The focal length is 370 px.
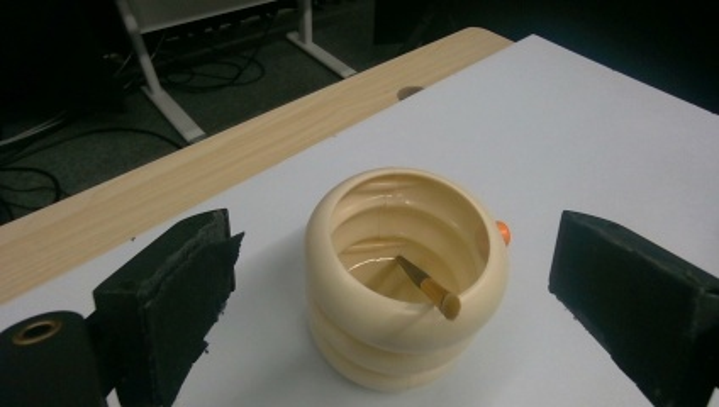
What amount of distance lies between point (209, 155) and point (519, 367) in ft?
1.089

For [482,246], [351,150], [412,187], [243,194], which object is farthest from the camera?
[351,150]

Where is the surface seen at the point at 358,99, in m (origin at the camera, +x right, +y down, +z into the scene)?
(-0.001, -0.131, 0.460)

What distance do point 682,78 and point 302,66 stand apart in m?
1.493

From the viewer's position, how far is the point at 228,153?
38.1 cm

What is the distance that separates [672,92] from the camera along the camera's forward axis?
576 mm

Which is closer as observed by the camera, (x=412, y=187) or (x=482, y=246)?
(x=482, y=246)

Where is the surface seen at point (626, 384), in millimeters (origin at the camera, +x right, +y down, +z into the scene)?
(174, 117, 238)

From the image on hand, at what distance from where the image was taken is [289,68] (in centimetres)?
173.6

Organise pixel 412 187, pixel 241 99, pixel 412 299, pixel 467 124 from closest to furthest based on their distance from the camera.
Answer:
pixel 412 187 → pixel 412 299 → pixel 467 124 → pixel 241 99

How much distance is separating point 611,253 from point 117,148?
5.293ft

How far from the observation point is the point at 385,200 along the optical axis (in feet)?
0.744

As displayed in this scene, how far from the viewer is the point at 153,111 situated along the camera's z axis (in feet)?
4.943

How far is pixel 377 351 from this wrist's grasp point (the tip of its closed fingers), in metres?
0.088

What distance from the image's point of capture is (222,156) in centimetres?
37.6

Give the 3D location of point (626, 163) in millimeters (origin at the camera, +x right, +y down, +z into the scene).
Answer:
(278, -42, 380)

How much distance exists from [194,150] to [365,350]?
29.5 centimetres

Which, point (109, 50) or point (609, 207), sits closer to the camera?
point (609, 207)

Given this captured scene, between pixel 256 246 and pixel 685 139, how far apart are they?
1.566 ft

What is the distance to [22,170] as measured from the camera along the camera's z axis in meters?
1.265

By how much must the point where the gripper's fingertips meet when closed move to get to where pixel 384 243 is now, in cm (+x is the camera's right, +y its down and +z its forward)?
(0.7, 2.0, 14.4)

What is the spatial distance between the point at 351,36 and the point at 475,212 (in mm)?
2037

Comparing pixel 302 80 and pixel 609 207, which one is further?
pixel 302 80

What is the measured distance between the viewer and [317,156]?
35.5 centimetres

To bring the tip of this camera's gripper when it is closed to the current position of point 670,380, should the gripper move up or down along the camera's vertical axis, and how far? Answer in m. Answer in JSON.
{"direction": "down", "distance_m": 0.024}

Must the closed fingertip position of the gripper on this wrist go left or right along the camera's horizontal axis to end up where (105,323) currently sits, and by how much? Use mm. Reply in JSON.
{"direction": "left", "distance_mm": 51}

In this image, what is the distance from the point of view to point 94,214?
0.319 m
